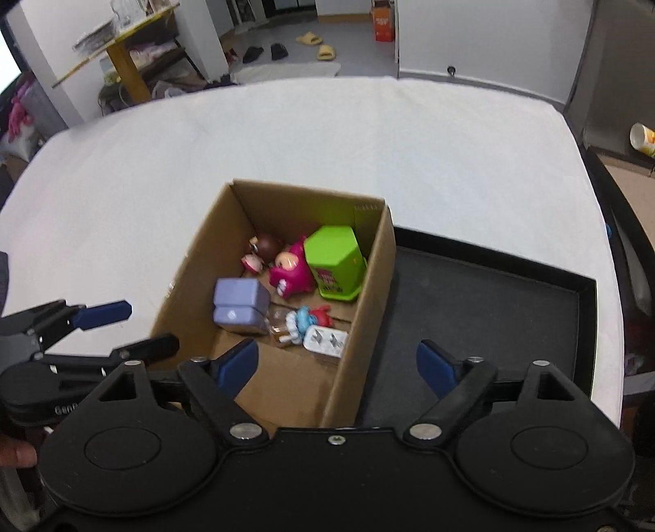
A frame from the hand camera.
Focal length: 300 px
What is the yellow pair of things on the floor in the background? They are a pair of yellow slippers.
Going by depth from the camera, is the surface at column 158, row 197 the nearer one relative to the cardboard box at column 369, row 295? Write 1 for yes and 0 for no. 0
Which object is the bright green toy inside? The bright green toy is inside the open cardboard box on the table.
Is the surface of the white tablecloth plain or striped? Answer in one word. Plain
